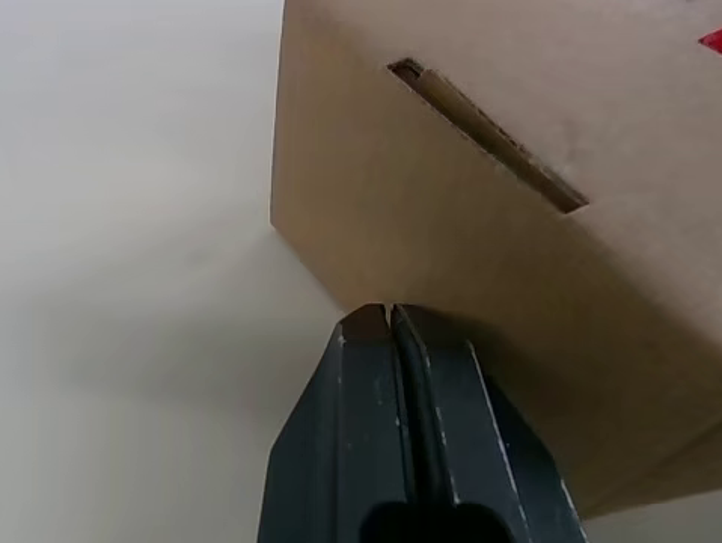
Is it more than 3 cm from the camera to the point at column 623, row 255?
yes
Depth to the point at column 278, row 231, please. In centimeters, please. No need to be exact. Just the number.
13
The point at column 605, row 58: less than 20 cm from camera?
yes
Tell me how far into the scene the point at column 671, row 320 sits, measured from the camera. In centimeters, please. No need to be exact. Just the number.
6
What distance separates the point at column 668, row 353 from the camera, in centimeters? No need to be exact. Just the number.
6
